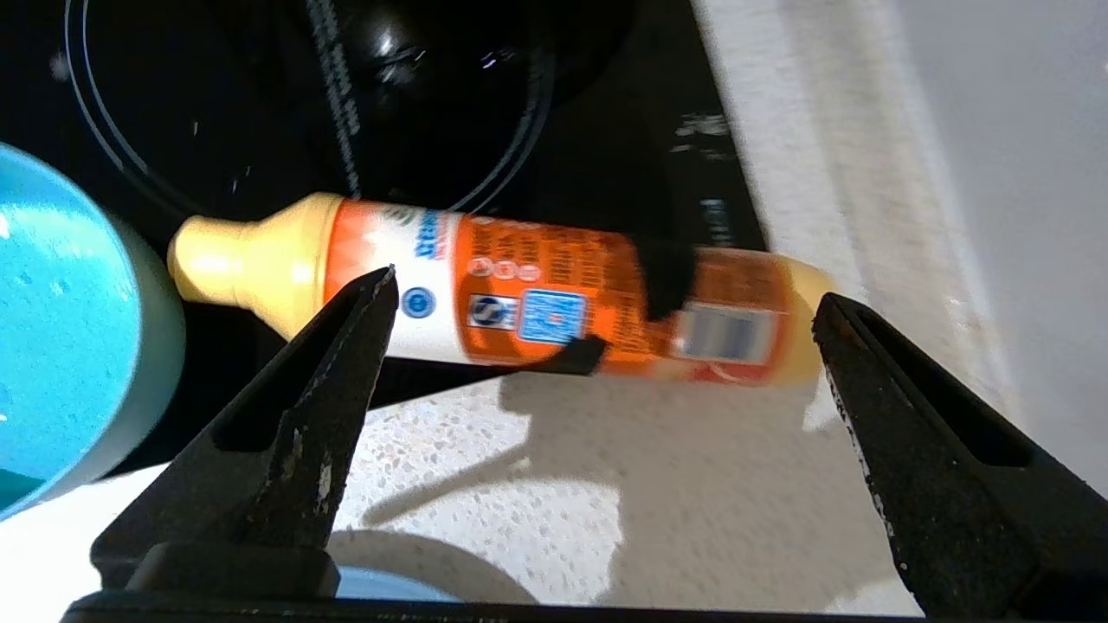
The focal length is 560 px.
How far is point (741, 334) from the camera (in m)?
0.19
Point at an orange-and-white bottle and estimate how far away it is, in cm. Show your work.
Position in the image: (517, 286)
Edge pixels: (487, 363), (507, 220)
Span in pixels = sqrt((507 - 487)^2 + (363 - 220)^2) = 144 px
Physical span ≈ 4.9 cm
Depth = focal length * physical span / span in pixels = 560 * 4.9 / 144 = 19.1 cm
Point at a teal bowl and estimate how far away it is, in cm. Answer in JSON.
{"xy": [90, 304], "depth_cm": 20.4}
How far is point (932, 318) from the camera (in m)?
0.29
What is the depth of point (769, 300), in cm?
19.6
